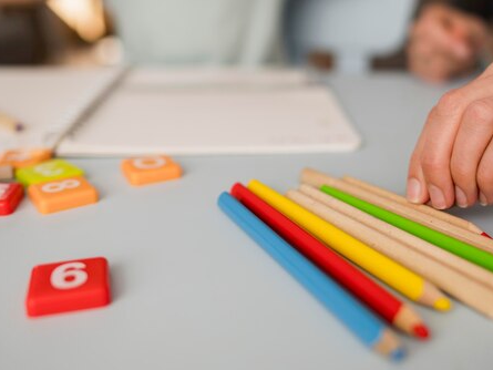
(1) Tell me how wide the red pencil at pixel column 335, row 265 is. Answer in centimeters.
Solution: 0.9
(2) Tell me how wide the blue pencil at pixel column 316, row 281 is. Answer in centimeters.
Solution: 0.9
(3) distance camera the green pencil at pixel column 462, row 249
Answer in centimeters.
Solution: 33.0
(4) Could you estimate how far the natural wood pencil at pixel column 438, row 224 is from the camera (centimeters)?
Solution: 35.5
